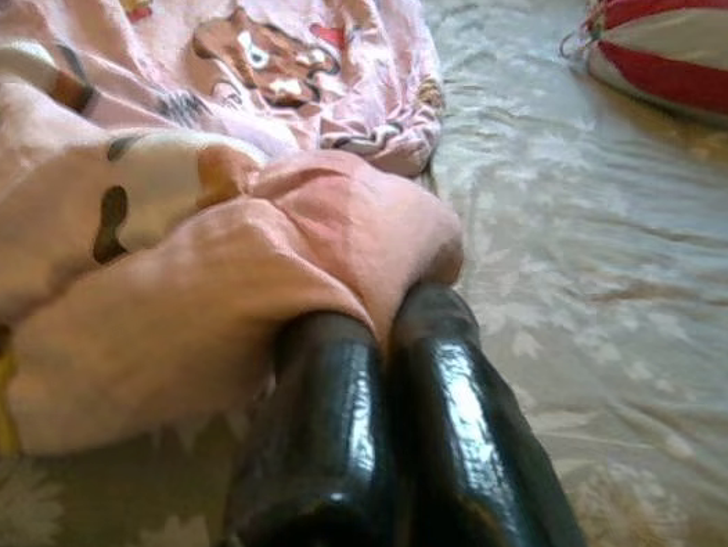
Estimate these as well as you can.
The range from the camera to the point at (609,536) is 0.408 m.
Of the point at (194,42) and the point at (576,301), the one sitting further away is the point at (194,42).
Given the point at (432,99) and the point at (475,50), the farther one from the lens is the point at (475,50).
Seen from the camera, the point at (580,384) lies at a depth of 0.487 m.
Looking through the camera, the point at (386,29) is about 0.854 m away.
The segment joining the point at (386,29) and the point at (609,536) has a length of 0.734 m.
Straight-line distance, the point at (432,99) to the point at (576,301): 0.340 m.
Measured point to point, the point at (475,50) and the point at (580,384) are 0.667 m apart.
